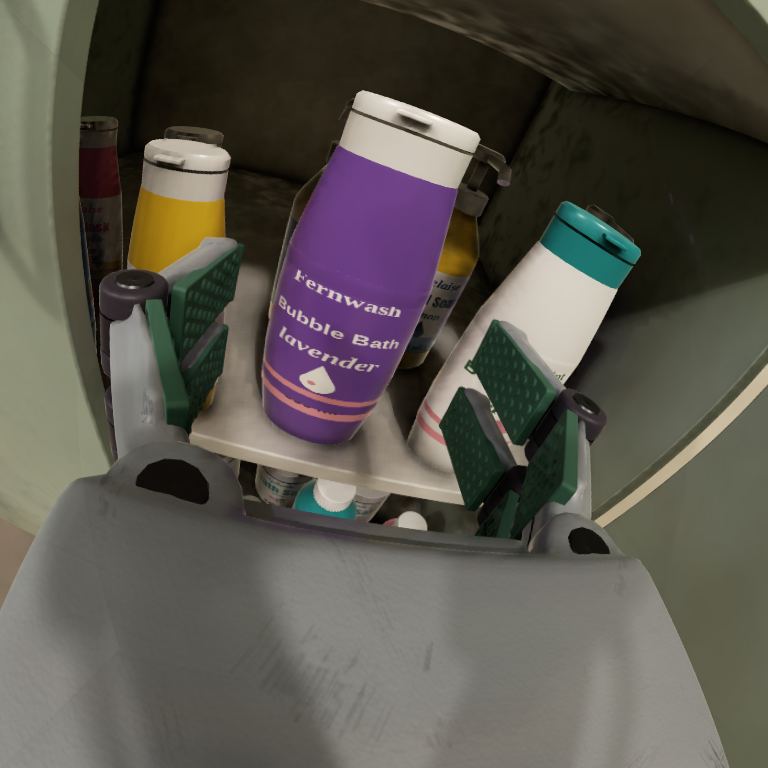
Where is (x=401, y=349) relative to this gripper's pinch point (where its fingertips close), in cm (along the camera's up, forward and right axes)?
(0.9, 7.4, 1.9)

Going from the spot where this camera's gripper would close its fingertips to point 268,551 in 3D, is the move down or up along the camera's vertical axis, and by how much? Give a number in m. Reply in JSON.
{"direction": "down", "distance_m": 0.024}

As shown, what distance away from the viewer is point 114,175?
0.205 meters

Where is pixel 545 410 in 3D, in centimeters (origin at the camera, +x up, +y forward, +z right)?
(-0.7, 10.1, 4.4)

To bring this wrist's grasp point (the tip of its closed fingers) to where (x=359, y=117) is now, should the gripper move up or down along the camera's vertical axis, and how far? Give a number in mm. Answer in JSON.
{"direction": "up", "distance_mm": 96}

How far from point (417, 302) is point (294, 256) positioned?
6.2cm

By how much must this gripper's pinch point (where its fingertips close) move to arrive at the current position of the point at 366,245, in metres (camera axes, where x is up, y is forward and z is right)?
(0.049, 0.028, 0.003)

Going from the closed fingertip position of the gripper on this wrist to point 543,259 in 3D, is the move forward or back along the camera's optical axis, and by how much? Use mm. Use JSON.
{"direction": "forward", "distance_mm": 41}

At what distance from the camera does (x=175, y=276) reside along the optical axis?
8.0 cm

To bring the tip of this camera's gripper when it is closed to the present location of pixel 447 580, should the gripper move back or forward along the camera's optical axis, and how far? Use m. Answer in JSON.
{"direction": "back", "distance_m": 0.092}

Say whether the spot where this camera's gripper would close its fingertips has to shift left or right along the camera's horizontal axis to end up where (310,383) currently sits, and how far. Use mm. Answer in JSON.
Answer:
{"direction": "left", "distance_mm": 29}

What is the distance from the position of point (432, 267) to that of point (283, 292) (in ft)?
0.241

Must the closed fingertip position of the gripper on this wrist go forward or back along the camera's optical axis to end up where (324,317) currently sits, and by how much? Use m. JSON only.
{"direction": "forward", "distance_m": 0.052}

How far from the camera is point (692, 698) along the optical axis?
1.03 inches

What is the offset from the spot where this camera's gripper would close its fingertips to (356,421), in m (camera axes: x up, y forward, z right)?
(-0.032, 0.109, -0.006)

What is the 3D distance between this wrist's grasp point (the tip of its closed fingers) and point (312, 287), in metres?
0.062

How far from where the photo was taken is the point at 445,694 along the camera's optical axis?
2.5cm

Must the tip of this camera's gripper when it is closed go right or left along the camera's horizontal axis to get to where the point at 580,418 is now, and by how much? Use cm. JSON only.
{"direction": "right", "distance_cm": 6.0}

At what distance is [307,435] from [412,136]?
0.595 ft

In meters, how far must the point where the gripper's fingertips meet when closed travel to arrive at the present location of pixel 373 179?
0.073
